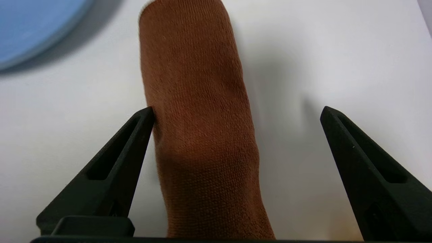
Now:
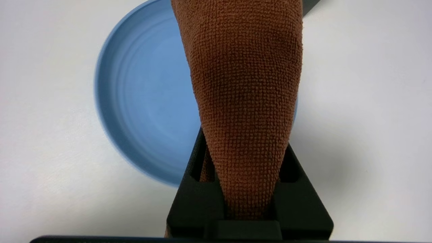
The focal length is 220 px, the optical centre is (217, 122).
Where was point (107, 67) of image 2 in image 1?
out of view
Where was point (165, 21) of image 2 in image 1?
out of view
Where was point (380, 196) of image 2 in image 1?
[317, 26]
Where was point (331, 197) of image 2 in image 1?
[242, 46]
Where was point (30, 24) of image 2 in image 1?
out of view
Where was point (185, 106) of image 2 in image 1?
out of view
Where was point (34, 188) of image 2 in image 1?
out of view
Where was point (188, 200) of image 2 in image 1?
on the gripper
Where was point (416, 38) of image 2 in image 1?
out of view
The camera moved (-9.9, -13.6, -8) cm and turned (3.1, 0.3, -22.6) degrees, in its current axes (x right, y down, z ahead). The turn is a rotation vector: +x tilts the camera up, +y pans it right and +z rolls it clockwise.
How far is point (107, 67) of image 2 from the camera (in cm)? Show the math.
Same point in image 1: out of view, so can't triangulate
Estimated depth ≈ 20.4 cm
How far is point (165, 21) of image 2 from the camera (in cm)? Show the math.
Same point in image 1: out of view, so can't triangulate
Estimated depth ≈ 23.5 cm
